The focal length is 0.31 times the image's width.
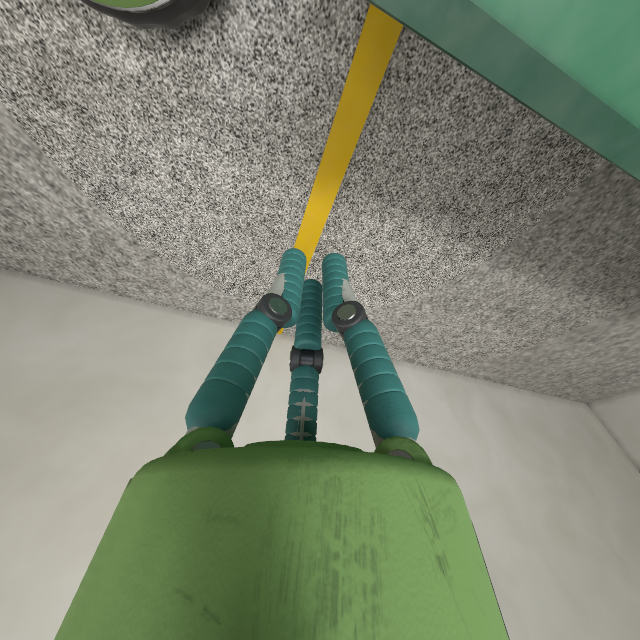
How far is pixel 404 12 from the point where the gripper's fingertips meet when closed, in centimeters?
17.3

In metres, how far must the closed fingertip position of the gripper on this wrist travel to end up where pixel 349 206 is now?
0.97

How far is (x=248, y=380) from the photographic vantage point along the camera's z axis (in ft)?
0.22

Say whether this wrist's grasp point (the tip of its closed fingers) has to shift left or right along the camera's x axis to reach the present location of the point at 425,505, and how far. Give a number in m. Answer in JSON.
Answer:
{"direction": "right", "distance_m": 0.021}

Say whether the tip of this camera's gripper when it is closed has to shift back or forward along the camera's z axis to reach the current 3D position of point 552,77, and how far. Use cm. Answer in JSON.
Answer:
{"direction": "forward", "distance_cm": 2.8}

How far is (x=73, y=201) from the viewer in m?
0.97

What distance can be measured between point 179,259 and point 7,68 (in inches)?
27.52

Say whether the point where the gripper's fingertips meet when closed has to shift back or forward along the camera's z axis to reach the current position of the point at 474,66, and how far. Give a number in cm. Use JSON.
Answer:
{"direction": "forward", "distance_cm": 2.5}

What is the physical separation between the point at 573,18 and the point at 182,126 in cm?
102.1

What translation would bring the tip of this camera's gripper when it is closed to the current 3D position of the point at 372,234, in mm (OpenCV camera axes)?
(249, -378, 937)

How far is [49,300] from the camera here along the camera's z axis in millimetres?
1221

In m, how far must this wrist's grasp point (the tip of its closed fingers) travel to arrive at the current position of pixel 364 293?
1.24

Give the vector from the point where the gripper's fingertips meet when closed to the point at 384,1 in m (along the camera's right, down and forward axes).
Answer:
(0.042, -0.166, 0.007)

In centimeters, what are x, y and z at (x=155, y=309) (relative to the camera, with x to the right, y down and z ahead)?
(-101.1, -6.5, 140.2)

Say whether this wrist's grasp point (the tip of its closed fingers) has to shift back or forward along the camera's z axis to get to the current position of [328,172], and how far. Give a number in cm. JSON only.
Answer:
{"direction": "forward", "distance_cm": 74.4}

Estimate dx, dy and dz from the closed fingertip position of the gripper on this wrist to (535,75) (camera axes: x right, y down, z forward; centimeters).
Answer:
(15.1, -14.5, 2.8)

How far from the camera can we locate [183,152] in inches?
33.06

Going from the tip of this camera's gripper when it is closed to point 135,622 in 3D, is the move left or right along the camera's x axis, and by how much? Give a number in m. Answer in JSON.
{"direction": "left", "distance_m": 0.017}

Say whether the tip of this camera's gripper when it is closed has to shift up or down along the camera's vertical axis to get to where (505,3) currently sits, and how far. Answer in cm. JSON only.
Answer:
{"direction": "up", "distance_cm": 16.8}

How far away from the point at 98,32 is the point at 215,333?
3.934ft
